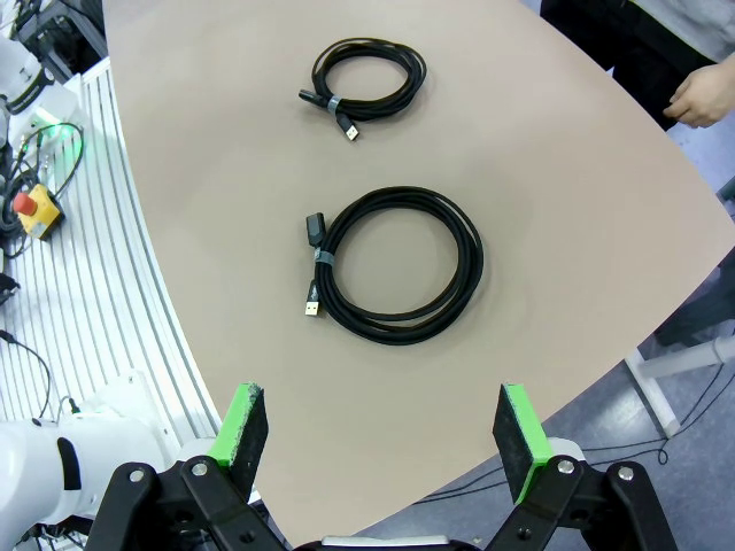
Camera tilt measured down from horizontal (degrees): 71
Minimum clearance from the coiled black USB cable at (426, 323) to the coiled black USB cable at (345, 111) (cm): 7.6
